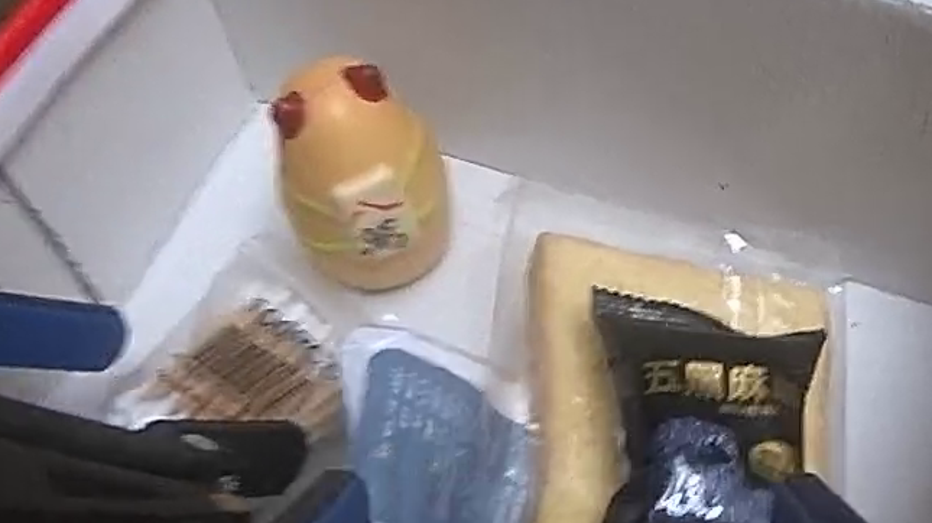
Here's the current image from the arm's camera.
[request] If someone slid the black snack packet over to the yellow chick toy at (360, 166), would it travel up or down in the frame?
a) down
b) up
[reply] b
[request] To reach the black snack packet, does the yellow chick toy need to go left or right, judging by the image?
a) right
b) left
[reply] a
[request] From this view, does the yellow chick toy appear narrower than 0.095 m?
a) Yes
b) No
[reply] a
